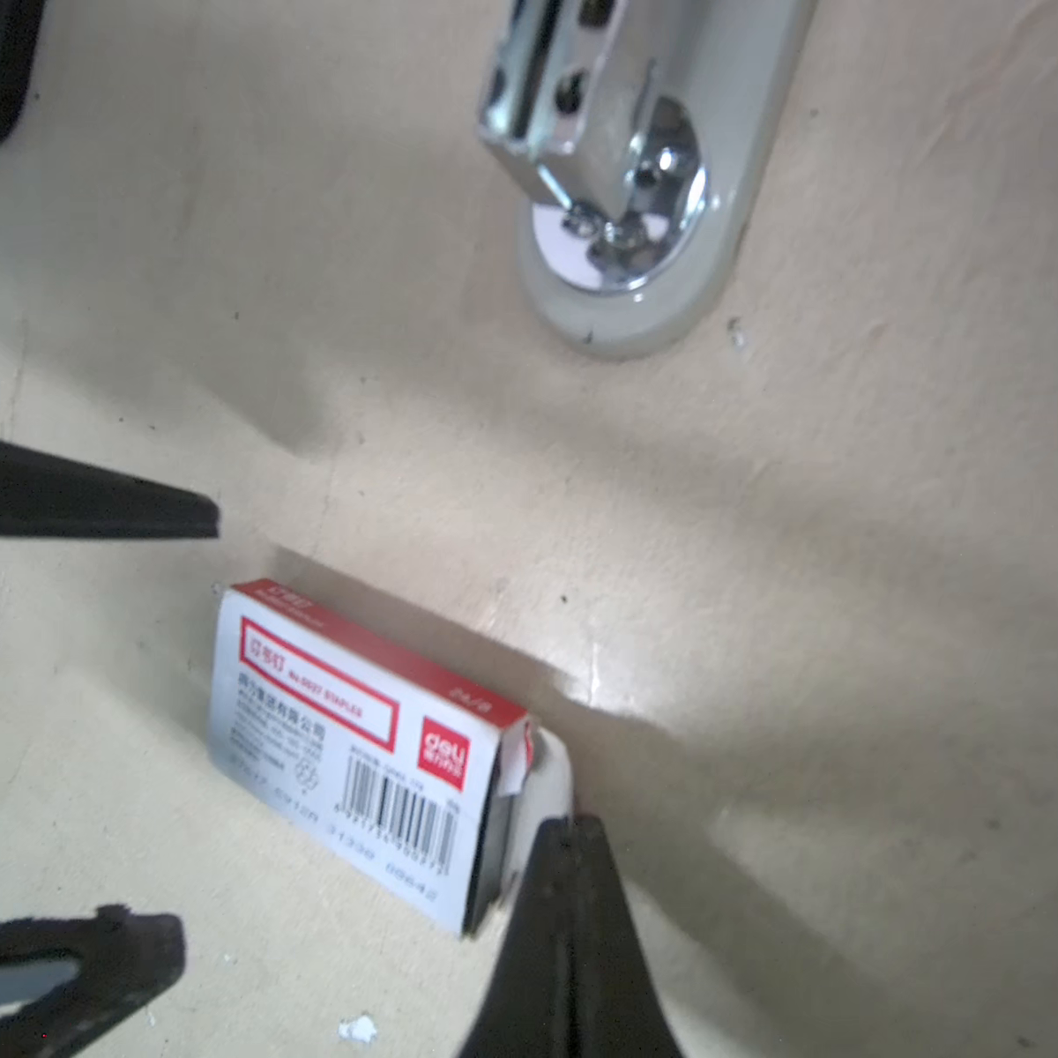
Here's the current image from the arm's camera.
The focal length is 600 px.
1. Would the box at <351, 733> turn out narrow enough for fingers spreading to 2 cm?
No
2. Give the horizontal direction the box at <351, 733> has to move in to be centred in the image.
Right
